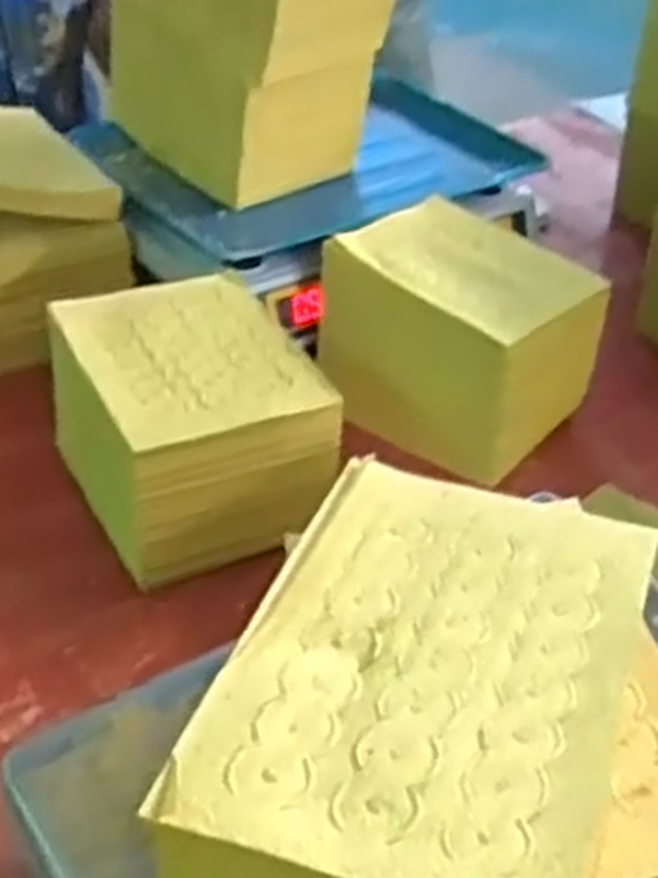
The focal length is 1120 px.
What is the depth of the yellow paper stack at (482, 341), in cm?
78.4
